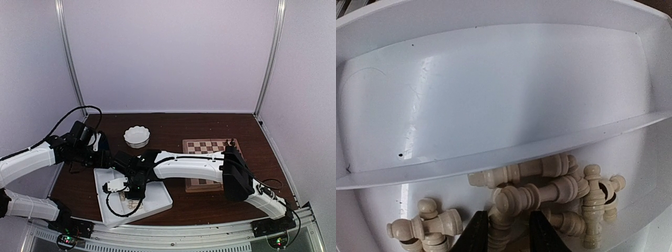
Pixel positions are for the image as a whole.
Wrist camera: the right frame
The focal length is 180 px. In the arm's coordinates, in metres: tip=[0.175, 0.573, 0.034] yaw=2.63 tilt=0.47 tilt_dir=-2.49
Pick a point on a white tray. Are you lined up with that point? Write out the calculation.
White tray: at (493, 95)
Spot straight below the gripper: (509, 220)
Offset right in the image ~ -0.006 m
Offset up in the image ~ 0.072 m
Image right, in the arm's axes = (cos(yaw), sin(yaw)) = (cos(2.63), sin(2.63)) = (-0.872, 0.490)
Image up, in the arm's axes = (-sin(yaw), cos(yaw)) = (-0.490, -0.872)
Move = offset right * image right + offset up * image up = -0.006 * (-0.872, 0.490) + 0.072 * (-0.490, -0.872) = (-0.030, -0.066) m
Goal = tip + move = (0.175, 0.573) + (-0.030, -0.066) = (0.145, 0.507) m
Distance to move = sqrt((-0.030)**2 + (-0.066)**2) = 0.072 m
Lined up (within 0.02 m)? 0.072 >= 0.02, so no
